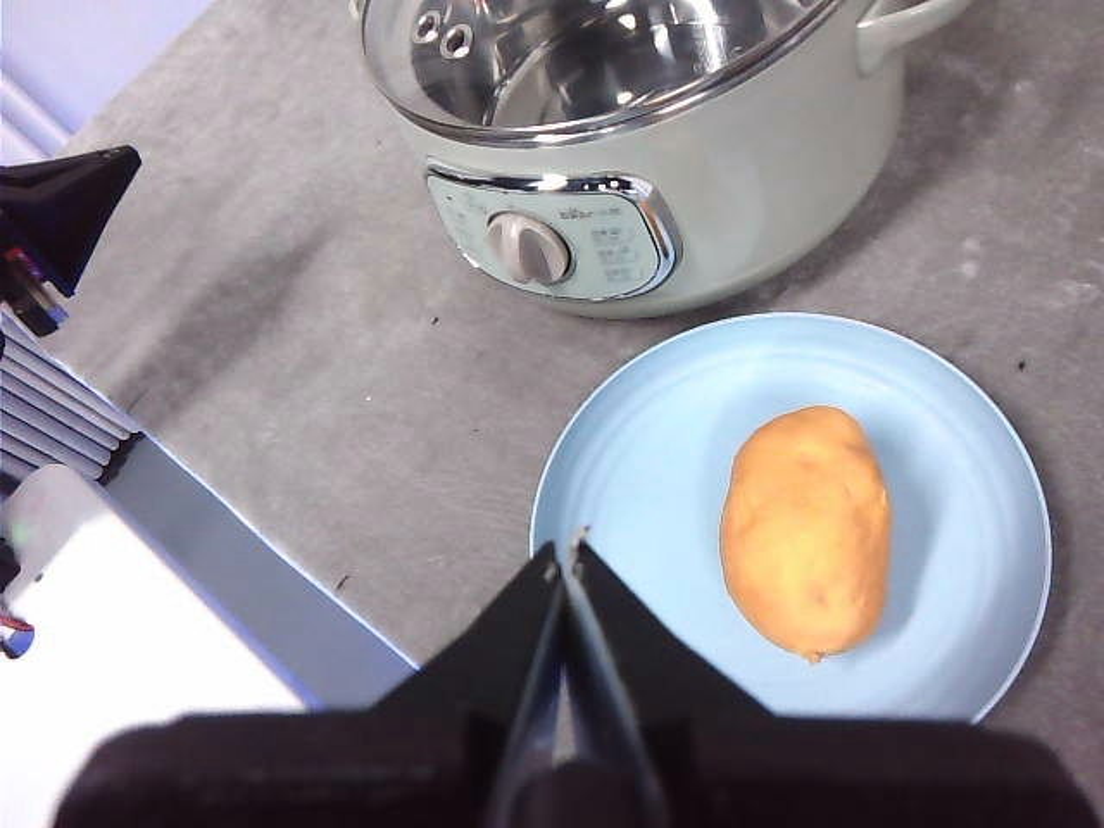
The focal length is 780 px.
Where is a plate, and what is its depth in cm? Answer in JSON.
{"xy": [639, 466], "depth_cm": 36.3}
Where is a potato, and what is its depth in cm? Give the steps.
Position in the image: (806, 518)
Edges: (799, 652), (811, 407)
Size in the image = sqrt((811 - 799)^2 + (652 - 407)^2) = 245 px
Real size ≈ 9.0 cm
Depth = focal length * real size / size in the image = 780 * 9.0 / 245 = 28.7 cm
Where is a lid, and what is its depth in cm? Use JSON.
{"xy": [542, 73], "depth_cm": 45.0}
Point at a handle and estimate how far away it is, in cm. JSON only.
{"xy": [884, 33], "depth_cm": 29.5}
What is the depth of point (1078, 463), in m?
0.31
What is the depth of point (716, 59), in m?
0.44
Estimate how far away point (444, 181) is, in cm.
34.3
